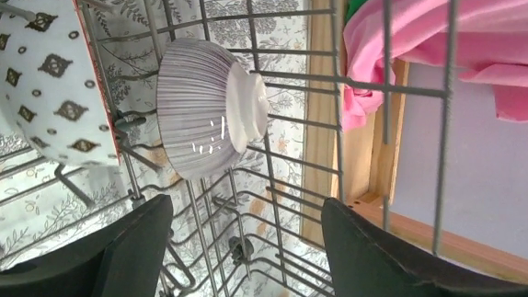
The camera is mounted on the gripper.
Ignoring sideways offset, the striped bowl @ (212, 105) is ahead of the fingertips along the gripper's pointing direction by 0.094 m.
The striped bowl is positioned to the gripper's left.
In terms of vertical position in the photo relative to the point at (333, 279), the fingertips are further up.
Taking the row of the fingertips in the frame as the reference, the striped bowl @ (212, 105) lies above it.
